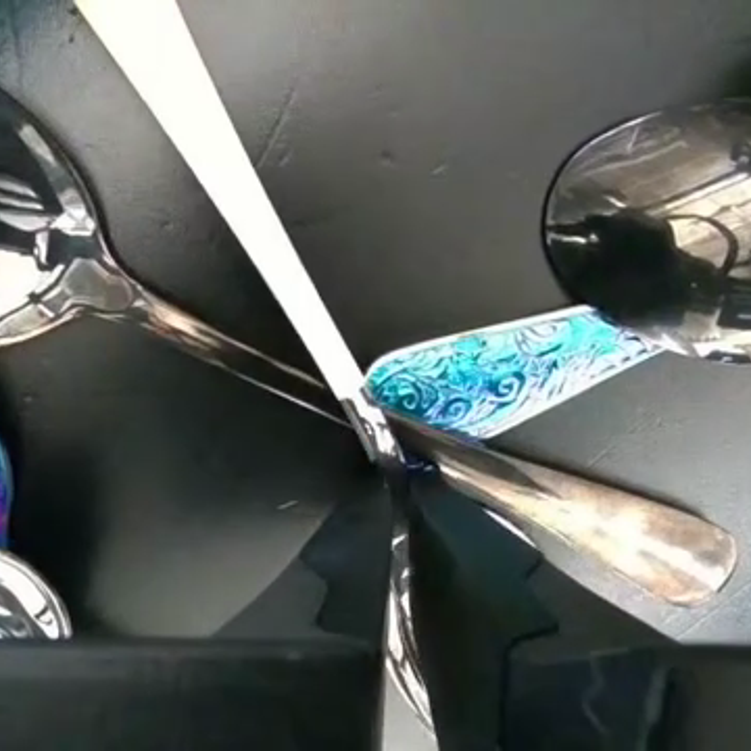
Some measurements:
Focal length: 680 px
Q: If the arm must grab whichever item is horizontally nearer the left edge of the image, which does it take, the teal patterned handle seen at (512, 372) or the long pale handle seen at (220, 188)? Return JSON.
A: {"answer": "the long pale handle"}
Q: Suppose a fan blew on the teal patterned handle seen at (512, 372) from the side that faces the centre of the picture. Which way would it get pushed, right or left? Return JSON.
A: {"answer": "right"}
